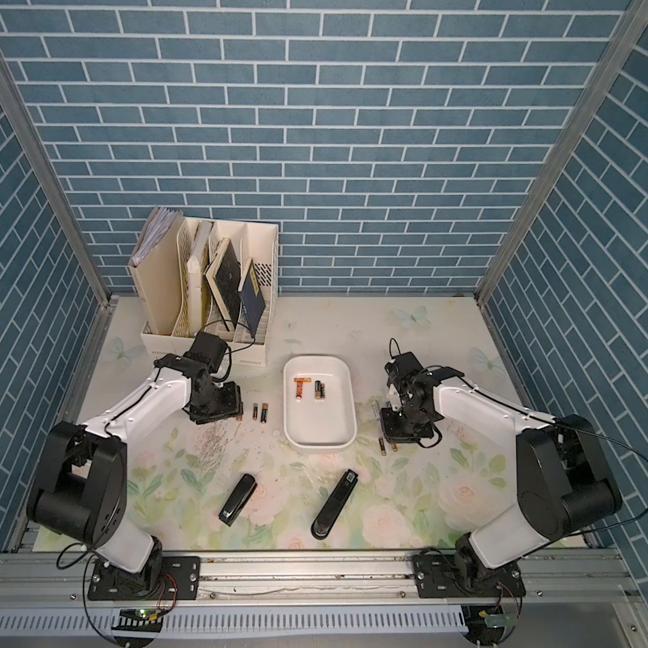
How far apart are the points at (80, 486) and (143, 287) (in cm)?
53.1
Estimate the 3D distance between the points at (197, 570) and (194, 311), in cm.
58.3
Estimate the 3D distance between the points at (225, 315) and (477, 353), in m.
0.708
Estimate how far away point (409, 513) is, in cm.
83.2
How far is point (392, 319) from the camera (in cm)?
118.7
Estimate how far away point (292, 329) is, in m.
1.148
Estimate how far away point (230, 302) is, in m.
1.072
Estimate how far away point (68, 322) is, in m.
1.065
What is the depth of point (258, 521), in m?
0.821
